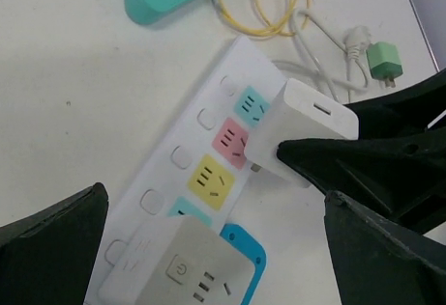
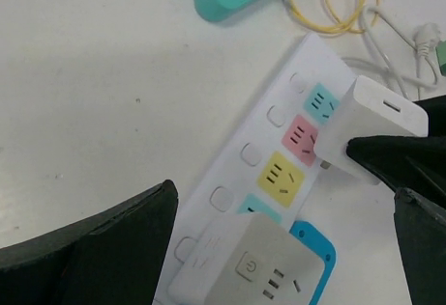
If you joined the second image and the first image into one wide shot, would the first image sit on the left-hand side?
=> No
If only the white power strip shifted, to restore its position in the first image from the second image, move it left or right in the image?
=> Left
